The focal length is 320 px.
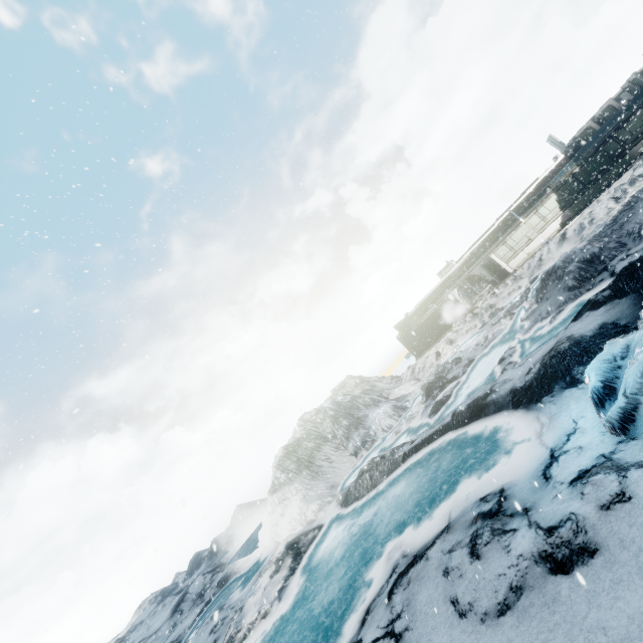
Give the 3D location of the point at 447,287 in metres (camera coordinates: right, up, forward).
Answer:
(16.52, 4.41, 42.12)

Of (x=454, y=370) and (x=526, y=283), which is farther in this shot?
(x=526, y=283)

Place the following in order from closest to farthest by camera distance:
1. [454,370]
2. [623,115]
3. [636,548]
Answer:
[636,548] < [454,370] < [623,115]

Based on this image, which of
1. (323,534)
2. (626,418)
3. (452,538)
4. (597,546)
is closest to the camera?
(597,546)

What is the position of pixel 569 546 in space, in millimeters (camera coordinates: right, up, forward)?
(4303, -3901, 5586)

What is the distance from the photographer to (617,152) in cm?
2616

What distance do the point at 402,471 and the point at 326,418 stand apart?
16929 millimetres

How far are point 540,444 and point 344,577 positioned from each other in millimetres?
9405

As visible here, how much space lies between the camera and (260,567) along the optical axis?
2452 centimetres

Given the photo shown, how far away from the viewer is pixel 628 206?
15.8m

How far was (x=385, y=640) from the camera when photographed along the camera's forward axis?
7.61 meters

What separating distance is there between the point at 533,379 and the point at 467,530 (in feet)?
20.1

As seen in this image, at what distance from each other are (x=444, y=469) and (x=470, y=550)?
6185mm

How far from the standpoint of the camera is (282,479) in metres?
26.5

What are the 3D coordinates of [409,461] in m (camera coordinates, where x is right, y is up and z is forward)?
(4.52, -7.21, 16.53)

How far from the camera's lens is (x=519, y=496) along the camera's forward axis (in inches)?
309

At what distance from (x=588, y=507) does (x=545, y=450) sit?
312 cm

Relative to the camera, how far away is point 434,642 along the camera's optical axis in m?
6.45

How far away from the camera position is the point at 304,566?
55.8 ft

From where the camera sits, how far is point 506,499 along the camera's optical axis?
8.09 metres

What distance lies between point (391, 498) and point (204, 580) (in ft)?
118

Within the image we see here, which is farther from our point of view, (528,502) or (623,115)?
(623,115)

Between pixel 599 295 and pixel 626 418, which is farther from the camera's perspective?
pixel 599 295
